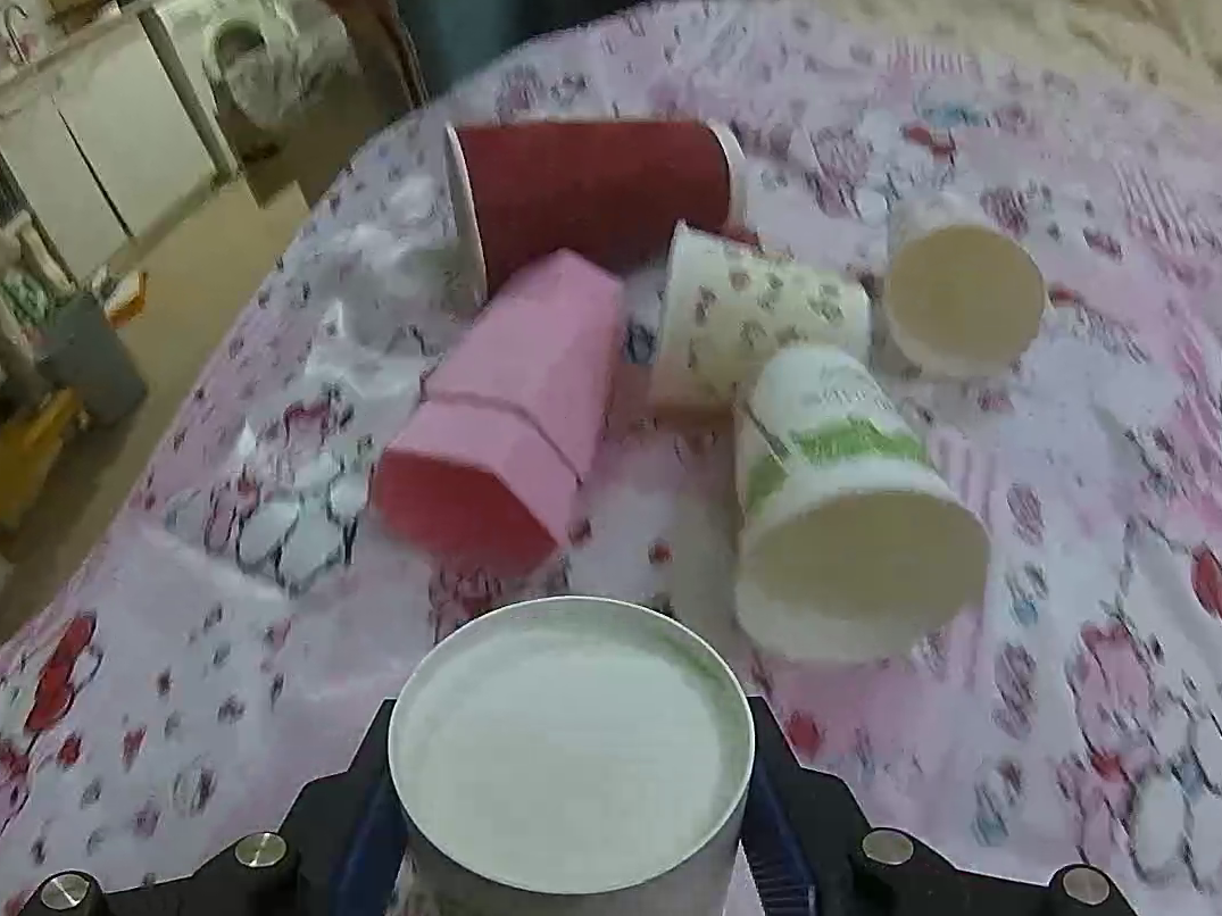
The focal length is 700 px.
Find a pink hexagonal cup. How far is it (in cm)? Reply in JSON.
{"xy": [512, 419], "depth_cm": 20.8}
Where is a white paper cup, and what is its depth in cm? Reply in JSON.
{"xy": [574, 840], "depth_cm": 8.9}
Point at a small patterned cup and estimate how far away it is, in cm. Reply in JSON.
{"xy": [762, 317], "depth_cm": 21.6}
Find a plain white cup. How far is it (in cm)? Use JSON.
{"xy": [966, 294], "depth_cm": 23.0}
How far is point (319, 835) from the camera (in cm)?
8.4
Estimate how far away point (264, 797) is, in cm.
19.5
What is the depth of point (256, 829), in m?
0.189
